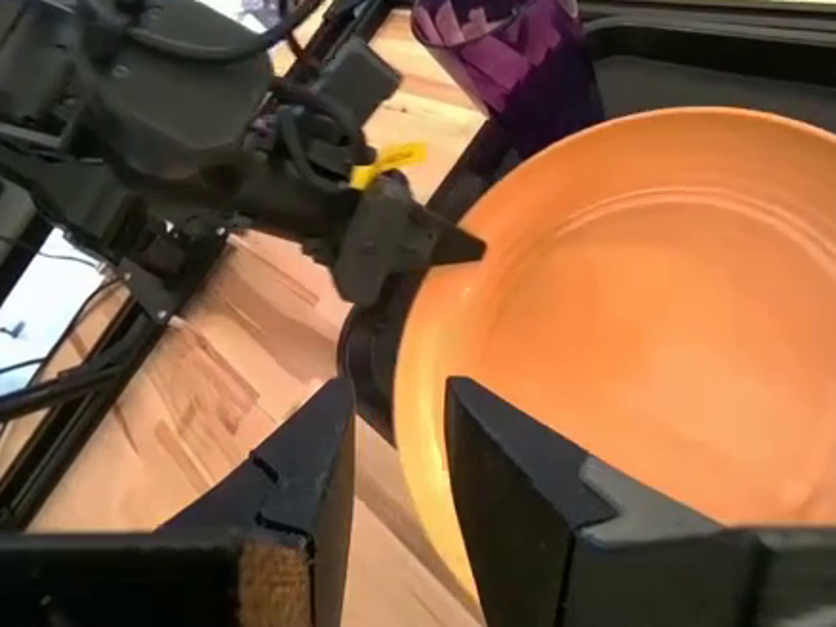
**To grab the purple cup, should the gripper head left or right in the camera's view?
1. left
2. right**
2

**Would nudging the purple cup a little to the right in the camera's view make the gap between the purple cup and the gripper larger or smaller?
1. smaller
2. larger**
2

